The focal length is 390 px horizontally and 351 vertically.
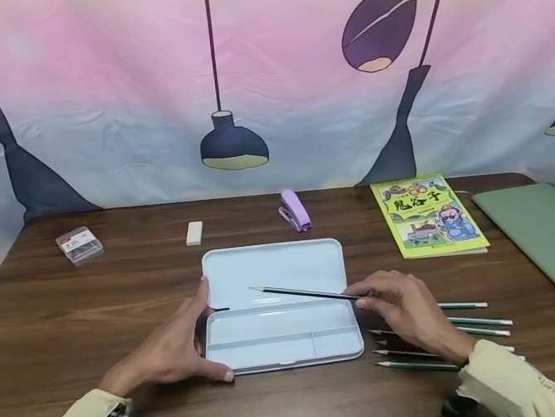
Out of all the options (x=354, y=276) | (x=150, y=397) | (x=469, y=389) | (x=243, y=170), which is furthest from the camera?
(x=243, y=170)

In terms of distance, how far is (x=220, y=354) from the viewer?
0.507m

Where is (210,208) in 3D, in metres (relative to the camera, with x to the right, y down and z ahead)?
(-0.127, -0.002, 0.740)

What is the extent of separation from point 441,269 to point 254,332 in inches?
11.96

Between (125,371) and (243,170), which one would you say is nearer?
(125,371)

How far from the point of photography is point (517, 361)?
384 mm

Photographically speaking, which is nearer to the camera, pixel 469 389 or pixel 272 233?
pixel 469 389

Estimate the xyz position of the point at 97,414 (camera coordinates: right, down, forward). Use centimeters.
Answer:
(-16.7, 21.0, 38.1)

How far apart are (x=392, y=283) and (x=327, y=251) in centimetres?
12.5

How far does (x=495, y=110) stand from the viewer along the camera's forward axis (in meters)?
0.630

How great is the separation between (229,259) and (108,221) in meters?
0.299

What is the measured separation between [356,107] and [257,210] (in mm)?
284

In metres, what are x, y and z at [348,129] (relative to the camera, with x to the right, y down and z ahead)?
(0.113, -0.141, 0.607)

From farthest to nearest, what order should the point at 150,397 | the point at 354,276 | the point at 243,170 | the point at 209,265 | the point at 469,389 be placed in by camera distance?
the point at 243,170
the point at 354,276
the point at 209,265
the point at 150,397
the point at 469,389

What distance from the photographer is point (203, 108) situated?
1.804ft

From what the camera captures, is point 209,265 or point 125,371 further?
point 209,265

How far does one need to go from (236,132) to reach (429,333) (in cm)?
40.1

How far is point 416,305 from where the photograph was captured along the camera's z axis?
0.444 m

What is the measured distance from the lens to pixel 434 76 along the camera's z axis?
56.9 cm

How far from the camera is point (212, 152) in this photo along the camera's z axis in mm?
636

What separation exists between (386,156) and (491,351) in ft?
1.336

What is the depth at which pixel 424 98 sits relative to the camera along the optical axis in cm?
60.3

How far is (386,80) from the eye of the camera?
1.820ft
